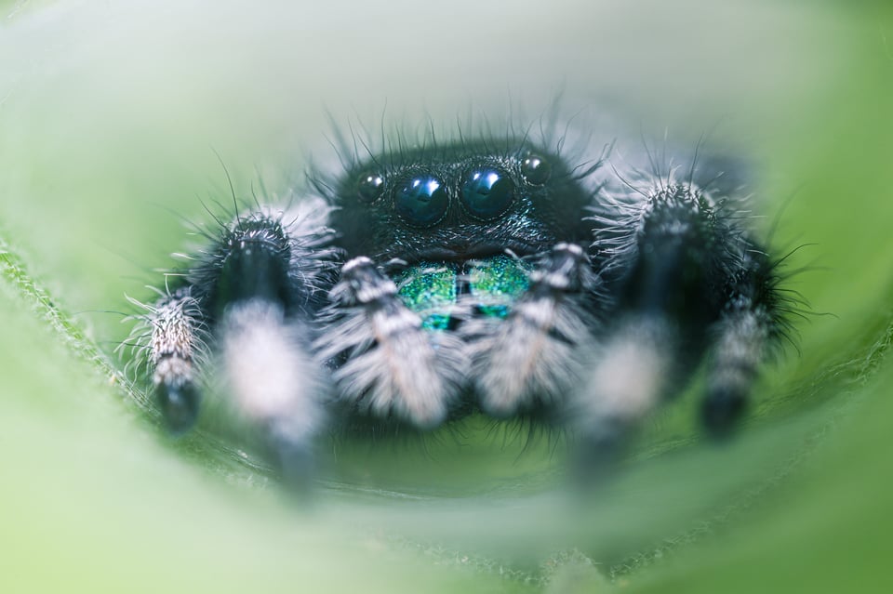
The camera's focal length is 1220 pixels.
1. Checking: how far is the jumping spider from my camera right now? Round it. Answer in a sentence.
That's 2 centimetres.
